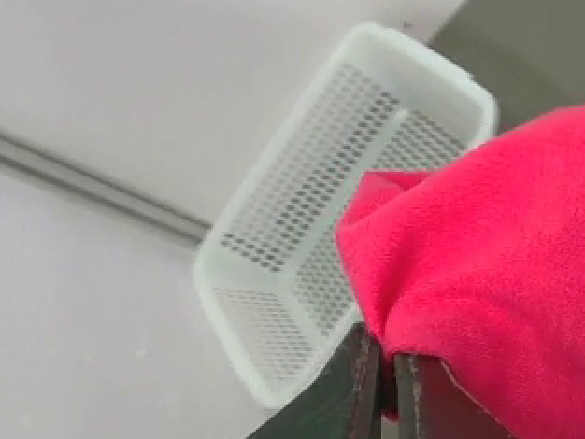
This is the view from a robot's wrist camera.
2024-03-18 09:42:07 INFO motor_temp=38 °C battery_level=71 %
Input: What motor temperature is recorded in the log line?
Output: 38 °C
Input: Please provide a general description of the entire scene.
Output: A white perforated basket rests on a pale surface crossed by a narrow grey strip. A bright pink-red, fabric-like item fills much of the right side, with the dark fingers of a gripper at its lower edge. A darker grey-green area is visible in the upper right corner.
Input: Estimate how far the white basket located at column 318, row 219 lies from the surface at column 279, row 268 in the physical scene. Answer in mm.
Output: Straight line: 75 mm.
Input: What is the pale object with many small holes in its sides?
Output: It is a white plastic basket.
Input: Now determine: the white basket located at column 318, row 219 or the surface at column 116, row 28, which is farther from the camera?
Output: The more distant is the white basket located at column 318, row 219.
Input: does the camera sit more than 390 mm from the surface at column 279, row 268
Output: Yes
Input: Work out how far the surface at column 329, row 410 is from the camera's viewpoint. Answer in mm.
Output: The depth is 96 mm.
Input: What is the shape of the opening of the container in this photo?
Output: The opening is rectangular with rounded corners.
